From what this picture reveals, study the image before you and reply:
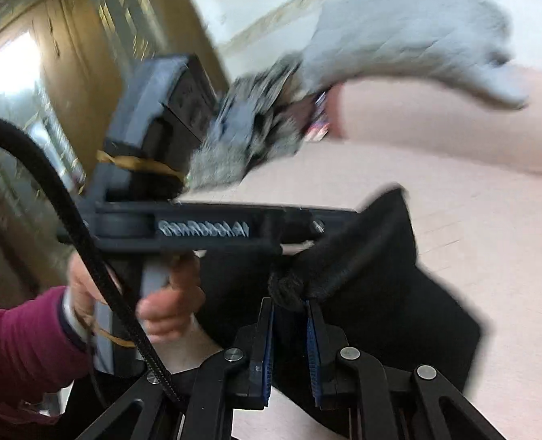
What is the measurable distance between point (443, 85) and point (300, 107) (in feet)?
1.52

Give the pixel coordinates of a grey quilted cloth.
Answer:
(405,37)

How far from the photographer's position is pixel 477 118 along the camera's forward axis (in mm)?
358

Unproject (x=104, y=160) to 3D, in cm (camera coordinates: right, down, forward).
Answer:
(-8.0, -3.0, 9.9)

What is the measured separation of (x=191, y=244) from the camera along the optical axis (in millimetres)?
102

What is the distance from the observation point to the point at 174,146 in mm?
117

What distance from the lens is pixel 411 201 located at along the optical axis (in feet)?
1.24

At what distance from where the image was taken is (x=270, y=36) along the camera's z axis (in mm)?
996

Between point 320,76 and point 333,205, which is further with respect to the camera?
point 320,76

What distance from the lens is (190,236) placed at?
10.3 centimetres

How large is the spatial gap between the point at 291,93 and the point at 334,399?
846 millimetres

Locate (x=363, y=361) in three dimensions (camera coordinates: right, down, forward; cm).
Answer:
(2.9, 4.4, 6.6)

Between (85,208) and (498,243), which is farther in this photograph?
(498,243)

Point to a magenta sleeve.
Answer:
(12, 344)

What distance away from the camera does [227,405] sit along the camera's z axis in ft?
0.20

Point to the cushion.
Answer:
(526, 279)

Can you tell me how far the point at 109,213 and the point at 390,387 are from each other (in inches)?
4.90

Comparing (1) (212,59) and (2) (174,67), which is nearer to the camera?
(2) (174,67)

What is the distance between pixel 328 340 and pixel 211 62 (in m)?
1.60

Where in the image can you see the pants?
[384, 287]

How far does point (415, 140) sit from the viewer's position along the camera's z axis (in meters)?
0.51
